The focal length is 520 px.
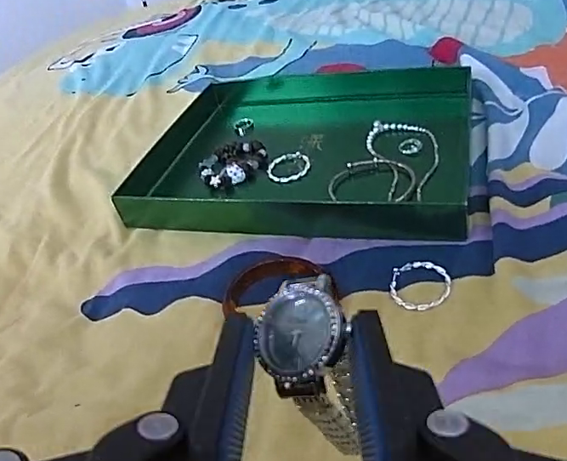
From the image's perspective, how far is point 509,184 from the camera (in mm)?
372

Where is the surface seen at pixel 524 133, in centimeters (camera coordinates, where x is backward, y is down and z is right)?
(-41.3, -8.1, 20.8)

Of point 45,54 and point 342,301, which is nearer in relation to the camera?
point 342,301

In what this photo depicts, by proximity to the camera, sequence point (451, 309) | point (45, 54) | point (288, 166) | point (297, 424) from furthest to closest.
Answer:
point (45, 54)
point (288, 166)
point (451, 309)
point (297, 424)

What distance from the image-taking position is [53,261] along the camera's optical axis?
1.499 feet

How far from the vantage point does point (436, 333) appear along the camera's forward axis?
29.8 cm

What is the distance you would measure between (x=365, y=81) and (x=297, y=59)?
168mm

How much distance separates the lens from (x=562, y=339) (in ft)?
0.86

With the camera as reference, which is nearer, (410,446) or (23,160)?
(410,446)

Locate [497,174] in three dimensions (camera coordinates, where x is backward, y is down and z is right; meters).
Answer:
(-0.378, -0.041, 0.165)

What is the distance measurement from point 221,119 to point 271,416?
1.265 ft

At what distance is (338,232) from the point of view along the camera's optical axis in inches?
15.18

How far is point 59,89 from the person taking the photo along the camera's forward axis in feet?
2.82

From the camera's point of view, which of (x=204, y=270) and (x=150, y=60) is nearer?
(x=204, y=270)

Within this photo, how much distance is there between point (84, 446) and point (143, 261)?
0.567ft

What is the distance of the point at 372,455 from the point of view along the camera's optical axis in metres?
0.08

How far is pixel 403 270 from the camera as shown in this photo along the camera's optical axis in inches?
13.64

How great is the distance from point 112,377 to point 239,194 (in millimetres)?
200

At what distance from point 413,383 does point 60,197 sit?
20.59 inches

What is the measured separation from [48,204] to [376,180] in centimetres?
35.3

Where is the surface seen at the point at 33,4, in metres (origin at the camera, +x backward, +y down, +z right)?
(-2.051, -1.016, -1.171)

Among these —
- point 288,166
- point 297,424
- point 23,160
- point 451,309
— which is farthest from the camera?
point 23,160

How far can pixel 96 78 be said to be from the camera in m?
0.84
